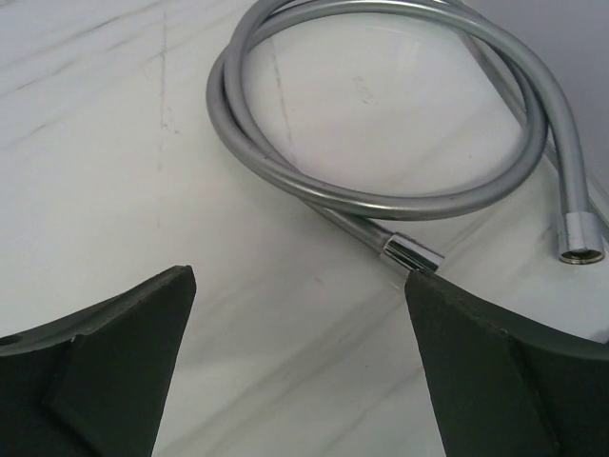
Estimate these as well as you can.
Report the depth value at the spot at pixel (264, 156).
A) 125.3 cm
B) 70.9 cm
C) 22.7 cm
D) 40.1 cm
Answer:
C
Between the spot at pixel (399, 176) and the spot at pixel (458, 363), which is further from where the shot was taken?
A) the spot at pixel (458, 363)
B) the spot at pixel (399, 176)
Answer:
B
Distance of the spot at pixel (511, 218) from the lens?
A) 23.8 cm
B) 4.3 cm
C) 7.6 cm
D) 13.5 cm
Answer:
A
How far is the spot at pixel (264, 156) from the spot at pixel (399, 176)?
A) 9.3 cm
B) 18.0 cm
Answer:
A
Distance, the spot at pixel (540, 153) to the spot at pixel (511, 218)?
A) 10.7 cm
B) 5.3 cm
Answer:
B
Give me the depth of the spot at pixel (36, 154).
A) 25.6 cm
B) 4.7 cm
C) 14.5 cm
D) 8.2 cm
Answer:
A
